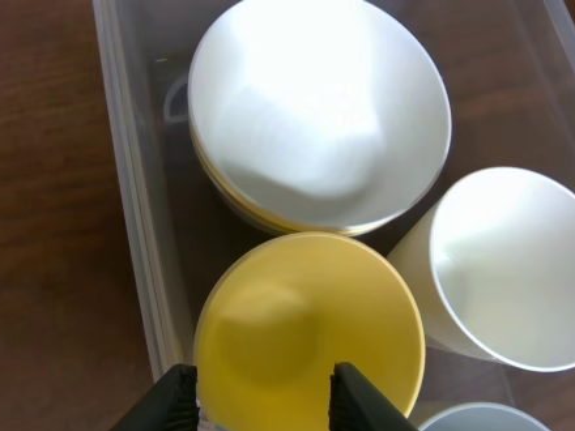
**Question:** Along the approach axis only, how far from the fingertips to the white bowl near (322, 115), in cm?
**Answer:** 17.0 cm

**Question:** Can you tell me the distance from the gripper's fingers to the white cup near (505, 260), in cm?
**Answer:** 16.2 cm

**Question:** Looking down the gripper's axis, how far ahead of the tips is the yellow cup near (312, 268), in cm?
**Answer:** 6.7 cm

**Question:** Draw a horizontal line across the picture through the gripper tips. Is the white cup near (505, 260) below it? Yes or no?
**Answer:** no

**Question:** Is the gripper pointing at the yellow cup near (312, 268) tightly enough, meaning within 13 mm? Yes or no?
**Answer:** no

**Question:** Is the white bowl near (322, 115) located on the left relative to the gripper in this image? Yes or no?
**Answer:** no

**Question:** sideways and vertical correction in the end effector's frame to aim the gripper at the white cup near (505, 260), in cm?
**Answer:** 12.1 cm right, 2.7 cm down

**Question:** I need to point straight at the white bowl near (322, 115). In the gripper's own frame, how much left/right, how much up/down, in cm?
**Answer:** 3.8 cm right, 2.9 cm up

